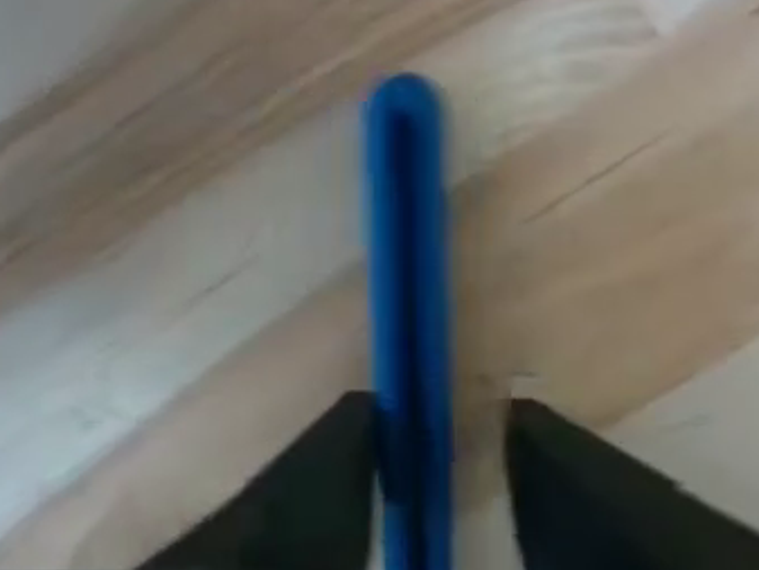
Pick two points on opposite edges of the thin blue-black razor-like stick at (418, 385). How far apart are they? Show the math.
True span ~ 1.1 cm
Edges: (374, 387), (448, 384)
Span in the image = sqrt((448 - 374)**2 + (387 - 384)**2) = 74 px
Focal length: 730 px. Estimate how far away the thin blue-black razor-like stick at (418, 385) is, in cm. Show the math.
Depth = focal length * true span / span in the image = 730 * 1.1 / 74 = 10.9 cm
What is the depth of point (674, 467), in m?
0.121
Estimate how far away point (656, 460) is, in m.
0.120
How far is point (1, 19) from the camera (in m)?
0.100
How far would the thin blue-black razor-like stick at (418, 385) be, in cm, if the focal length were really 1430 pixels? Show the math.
Depth = focal length * true span / span in the image = 1430 * 1.1 / 74 = 21.3 cm
